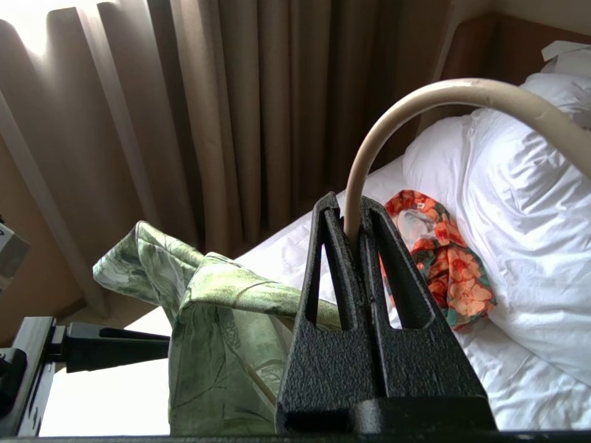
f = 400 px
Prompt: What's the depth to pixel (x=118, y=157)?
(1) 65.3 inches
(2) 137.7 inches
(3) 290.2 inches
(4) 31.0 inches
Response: 1

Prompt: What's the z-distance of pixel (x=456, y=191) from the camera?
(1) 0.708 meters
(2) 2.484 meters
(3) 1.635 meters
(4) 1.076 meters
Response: 4

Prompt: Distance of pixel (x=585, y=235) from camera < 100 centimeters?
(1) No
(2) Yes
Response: 2

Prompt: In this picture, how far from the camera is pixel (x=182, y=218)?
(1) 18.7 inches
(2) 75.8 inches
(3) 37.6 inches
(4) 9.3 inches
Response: 2

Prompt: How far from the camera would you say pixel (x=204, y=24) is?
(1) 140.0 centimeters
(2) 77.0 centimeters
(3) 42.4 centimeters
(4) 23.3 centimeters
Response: 1

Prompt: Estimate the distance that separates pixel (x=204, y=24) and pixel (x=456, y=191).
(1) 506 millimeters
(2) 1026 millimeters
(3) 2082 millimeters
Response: 2

